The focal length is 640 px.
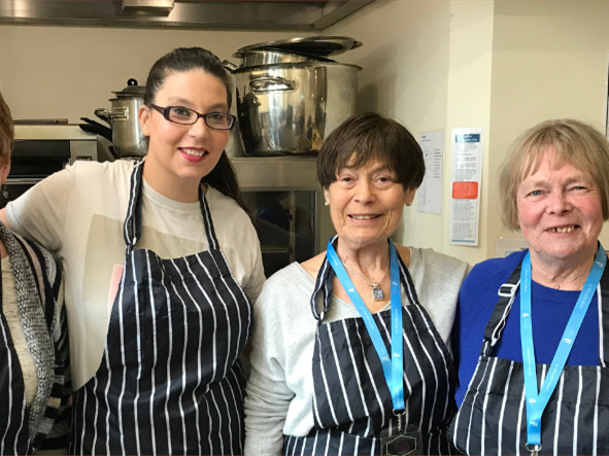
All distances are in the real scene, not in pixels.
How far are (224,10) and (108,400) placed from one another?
2.01m

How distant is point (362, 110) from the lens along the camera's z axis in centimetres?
249

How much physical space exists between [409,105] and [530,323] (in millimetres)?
1042

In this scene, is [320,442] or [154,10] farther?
[154,10]

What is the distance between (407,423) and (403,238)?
0.97m

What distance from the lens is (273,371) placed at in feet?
4.53

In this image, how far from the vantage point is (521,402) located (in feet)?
3.96

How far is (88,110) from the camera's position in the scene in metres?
2.73

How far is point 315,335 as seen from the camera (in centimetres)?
134

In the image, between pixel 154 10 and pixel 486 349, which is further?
pixel 154 10

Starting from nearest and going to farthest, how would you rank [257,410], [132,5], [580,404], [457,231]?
[580,404] → [257,410] → [457,231] → [132,5]

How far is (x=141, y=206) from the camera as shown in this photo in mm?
1404

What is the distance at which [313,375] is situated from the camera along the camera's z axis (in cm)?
131

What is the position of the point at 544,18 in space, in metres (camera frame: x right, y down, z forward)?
(0.63, -0.55, 1.74)

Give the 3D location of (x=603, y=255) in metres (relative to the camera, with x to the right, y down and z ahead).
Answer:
(0.58, 0.05, 1.29)

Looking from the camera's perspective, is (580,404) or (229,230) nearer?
(580,404)

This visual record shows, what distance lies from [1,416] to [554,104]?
153 centimetres

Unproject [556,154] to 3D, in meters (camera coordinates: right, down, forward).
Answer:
(0.47, -0.14, 1.23)

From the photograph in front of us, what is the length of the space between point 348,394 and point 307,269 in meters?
0.30

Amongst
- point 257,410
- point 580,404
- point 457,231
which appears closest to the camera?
point 580,404

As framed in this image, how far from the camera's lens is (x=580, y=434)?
3.82 feet

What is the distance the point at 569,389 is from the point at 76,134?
5.47 ft

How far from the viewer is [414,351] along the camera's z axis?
1.34 meters
